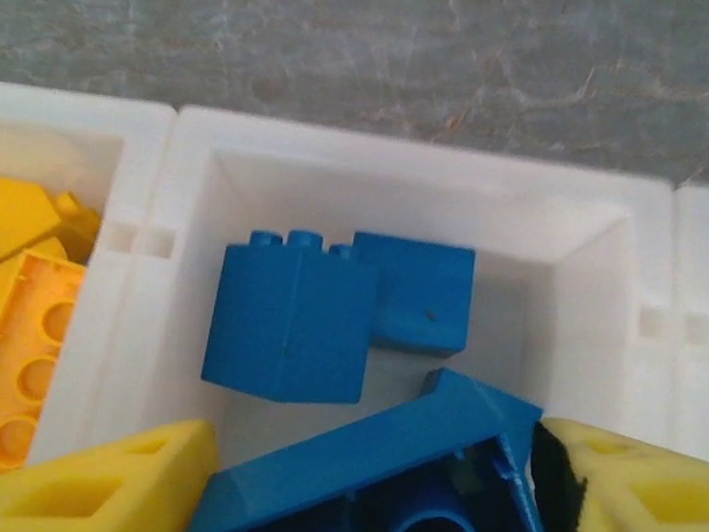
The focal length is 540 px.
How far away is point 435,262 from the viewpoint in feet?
0.542

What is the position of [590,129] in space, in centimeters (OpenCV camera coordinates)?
(9.6, -5.6, 21.6)

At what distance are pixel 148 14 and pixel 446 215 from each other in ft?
0.559

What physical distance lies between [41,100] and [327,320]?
0.089 m

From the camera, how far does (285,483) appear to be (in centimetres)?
8.0

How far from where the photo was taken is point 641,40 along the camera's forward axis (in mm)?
226

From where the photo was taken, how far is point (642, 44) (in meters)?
0.225

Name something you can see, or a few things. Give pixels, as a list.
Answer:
- tilted blue brick (357, 495)

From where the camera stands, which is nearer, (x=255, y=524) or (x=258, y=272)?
(x=255, y=524)

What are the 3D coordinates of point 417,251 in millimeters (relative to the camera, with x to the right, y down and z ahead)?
(19, -5, 166)

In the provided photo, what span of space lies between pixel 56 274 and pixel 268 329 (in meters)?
0.063

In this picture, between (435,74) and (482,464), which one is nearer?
(482,464)

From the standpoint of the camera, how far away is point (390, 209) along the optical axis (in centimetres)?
14.6

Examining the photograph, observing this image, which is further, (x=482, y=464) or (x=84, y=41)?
(x=84, y=41)

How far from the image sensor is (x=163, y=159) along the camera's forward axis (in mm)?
127

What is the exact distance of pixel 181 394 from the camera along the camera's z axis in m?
0.136

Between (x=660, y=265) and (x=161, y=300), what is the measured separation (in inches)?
4.40

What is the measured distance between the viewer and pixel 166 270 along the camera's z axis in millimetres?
121
